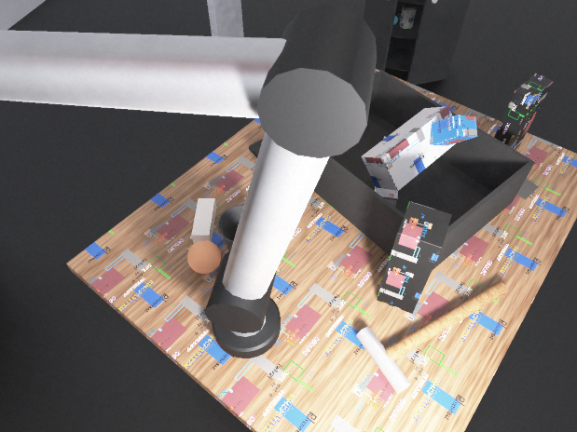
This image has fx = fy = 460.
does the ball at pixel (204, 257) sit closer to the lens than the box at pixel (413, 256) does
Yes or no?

no

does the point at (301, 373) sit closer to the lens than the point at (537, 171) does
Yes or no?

yes

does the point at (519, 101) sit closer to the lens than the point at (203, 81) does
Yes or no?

no

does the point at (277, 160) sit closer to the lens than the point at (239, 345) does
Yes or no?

yes

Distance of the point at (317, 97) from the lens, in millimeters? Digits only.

351

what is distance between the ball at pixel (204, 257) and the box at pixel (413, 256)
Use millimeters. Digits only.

362

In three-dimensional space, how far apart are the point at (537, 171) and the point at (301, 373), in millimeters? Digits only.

707

